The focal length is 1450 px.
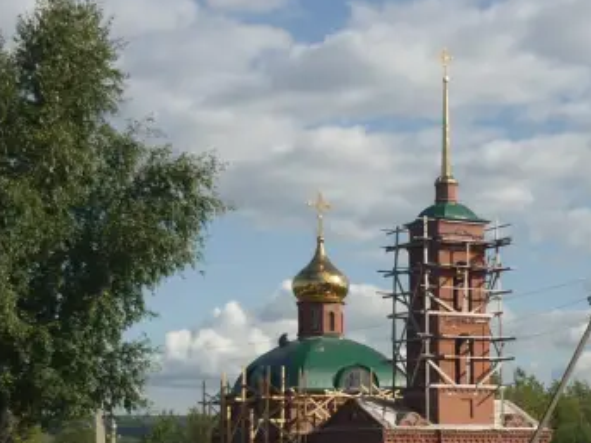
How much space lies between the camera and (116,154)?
99.8 ft

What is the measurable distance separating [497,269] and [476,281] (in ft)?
4.61

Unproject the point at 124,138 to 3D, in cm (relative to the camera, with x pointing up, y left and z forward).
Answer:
(172, 355, 3054)

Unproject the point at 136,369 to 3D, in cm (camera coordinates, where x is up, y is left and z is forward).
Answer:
(-310, 330, 3039)

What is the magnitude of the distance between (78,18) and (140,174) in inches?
139

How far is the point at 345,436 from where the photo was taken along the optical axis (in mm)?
75939

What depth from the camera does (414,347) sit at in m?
77.2

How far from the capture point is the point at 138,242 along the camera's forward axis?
2911cm

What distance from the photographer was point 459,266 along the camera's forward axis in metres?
77.1

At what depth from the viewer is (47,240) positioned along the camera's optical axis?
27892mm

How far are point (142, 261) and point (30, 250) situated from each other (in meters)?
2.63

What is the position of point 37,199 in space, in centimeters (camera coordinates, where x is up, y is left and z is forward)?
(41, 480, 2730)

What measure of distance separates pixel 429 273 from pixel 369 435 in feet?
30.4

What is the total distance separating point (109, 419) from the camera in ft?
123

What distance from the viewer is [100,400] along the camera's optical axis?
3023 centimetres

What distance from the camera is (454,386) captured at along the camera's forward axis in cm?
7560
